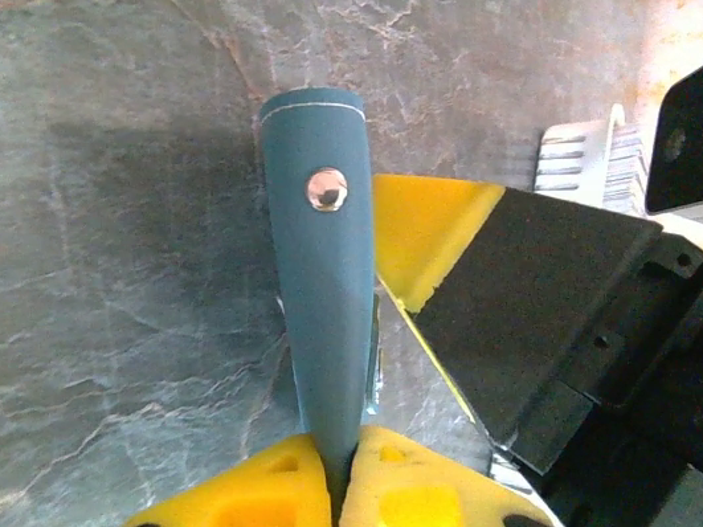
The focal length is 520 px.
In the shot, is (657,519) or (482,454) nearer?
(657,519)

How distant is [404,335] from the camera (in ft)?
0.665

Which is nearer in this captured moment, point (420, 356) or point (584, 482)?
point (584, 482)

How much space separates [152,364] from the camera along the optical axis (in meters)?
0.109

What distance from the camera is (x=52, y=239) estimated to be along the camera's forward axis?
0.294ft

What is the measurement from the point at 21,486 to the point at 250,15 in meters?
0.109

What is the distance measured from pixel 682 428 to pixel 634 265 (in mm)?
32

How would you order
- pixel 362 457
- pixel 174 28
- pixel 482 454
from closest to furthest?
pixel 362 457
pixel 174 28
pixel 482 454

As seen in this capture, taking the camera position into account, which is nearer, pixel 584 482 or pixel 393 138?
pixel 584 482

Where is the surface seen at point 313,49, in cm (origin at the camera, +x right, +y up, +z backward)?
(-1.1, 5.8, -14.2)

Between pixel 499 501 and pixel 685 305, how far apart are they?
73 millimetres

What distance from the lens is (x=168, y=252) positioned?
11.0cm

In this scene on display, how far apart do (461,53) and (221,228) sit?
14.8 cm

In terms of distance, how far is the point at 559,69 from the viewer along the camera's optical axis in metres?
0.347

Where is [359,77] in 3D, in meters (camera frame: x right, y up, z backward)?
(0.002, 0.057, -0.161)

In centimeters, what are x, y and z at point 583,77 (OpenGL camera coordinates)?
(17.8, 14.3, -40.3)

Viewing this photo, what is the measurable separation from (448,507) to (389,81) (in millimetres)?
141

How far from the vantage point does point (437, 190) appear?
0.120 m

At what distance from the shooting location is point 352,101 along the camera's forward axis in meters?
0.081

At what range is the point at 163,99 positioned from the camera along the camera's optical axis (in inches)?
4.15

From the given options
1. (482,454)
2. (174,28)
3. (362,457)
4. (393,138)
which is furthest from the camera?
(482,454)

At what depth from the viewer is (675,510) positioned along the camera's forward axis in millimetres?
88

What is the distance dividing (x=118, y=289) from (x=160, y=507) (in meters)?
0.049
